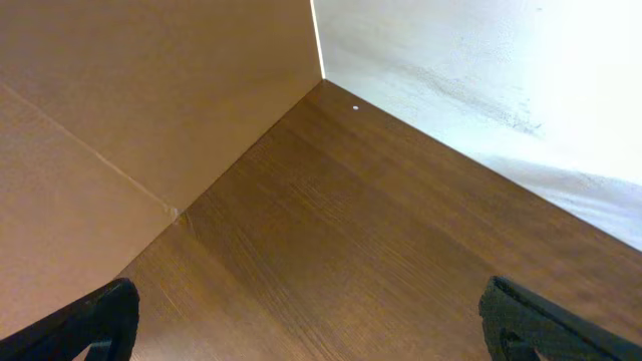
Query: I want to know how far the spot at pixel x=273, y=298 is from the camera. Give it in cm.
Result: 51.8 centimeters
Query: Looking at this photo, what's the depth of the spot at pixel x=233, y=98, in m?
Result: 0.562 meters
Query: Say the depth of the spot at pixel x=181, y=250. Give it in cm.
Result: 57.8 centimeters
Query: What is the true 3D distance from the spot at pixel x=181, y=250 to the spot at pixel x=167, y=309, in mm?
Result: 99 millimeters
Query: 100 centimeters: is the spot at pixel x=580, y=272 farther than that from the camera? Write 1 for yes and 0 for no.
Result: 0
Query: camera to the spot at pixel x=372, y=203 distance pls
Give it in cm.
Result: 57.5 centimeters
